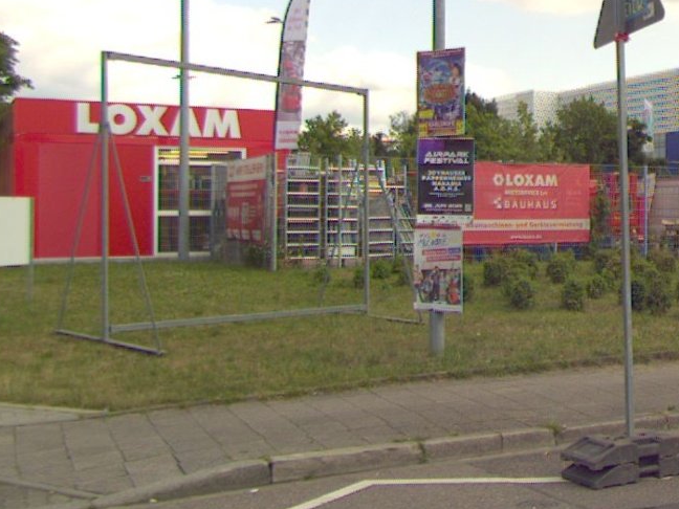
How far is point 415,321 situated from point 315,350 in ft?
8.85

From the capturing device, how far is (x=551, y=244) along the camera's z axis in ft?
63.9

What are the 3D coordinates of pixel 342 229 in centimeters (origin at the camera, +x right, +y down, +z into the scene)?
(10, -49, 2194)

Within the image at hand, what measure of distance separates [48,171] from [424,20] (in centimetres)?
1660

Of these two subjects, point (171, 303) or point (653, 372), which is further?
point (171, 303)

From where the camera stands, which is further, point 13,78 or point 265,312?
point 13,78

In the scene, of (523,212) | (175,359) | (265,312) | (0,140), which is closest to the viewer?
(175,359)

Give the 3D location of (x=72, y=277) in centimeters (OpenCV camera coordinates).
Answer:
(-450, 33, 1996)

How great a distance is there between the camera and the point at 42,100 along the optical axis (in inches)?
996

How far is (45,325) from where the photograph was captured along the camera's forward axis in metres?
12.8

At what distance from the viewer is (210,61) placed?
1282 centimetres

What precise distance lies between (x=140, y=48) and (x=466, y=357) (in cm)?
520

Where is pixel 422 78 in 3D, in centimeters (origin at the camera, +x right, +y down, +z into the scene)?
(82, -170, 1046)

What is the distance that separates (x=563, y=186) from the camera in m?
23.2

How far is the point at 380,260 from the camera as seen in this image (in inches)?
793

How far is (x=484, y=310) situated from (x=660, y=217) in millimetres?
13076

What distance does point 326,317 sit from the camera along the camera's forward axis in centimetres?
1311

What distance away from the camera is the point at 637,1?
237 inches

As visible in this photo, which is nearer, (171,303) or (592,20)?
(592,20)

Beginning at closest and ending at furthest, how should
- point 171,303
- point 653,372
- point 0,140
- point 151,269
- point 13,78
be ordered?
point 653,372, point 171,303, point 151,269, point 0,140, point 13,78

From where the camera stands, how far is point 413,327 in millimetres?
12074

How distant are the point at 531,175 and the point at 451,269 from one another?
1318 cm

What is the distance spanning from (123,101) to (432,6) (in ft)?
54.0
